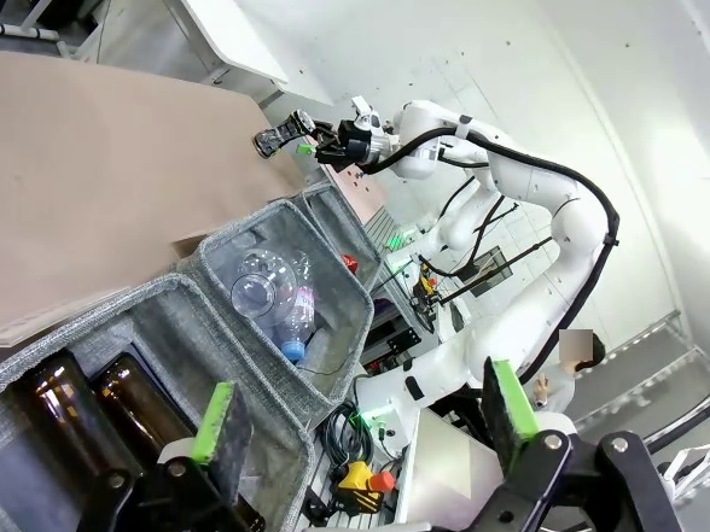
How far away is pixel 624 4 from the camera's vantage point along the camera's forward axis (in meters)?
1.86

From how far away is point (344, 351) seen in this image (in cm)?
59.0

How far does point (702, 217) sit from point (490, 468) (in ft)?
7.99

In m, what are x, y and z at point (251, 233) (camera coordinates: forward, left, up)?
(0.650, 0.156, 0.049)

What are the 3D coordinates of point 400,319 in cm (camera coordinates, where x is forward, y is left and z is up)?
(226.4, -23.7, -27.7)

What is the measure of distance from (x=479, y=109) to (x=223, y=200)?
2.99m

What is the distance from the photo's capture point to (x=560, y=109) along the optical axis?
9.800 ft

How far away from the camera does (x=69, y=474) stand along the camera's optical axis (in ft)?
0.76

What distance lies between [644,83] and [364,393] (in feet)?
8.57

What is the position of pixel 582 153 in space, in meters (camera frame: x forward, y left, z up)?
(3.048, -1.791, 0.879)

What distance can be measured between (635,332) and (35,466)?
165.46 inches

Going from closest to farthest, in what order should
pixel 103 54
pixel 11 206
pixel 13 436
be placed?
pixel 13 436 < pixel 11 206 < pixel 103 54

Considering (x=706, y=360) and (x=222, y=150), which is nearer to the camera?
(x=222, y=150)

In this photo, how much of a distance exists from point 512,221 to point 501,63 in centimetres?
124.0

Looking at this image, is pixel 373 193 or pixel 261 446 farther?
pixel 373 193

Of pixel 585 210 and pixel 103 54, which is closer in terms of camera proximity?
pixel 585 210

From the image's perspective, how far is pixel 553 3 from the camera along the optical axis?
2.54 metres

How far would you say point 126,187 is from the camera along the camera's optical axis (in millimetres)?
467

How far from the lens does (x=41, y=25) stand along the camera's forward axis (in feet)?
5.45

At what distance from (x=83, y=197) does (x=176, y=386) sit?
0.22m

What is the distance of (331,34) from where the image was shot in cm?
319.4

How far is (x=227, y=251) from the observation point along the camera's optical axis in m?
0.58

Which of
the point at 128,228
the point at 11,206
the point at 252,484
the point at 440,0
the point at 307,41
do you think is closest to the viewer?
the point at 11,206
